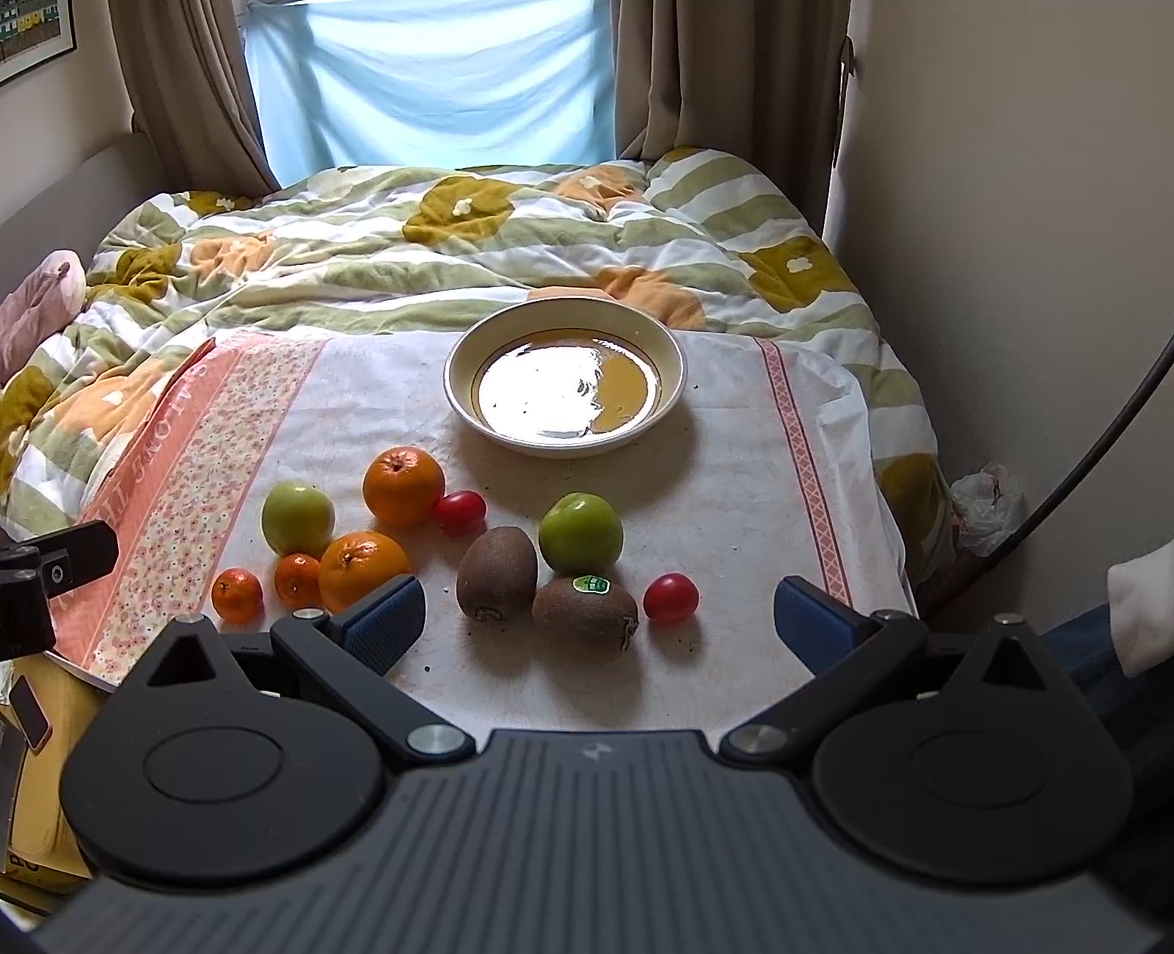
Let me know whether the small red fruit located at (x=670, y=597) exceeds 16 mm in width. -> Yes.
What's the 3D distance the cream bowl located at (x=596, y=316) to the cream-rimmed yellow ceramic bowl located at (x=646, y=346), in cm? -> 5.9 cm.
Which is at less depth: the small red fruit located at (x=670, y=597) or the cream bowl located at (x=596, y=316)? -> The small red fruit.
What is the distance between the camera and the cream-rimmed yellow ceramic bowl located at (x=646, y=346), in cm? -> 48.8 cm.
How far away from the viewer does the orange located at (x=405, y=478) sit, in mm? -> 352 mm.
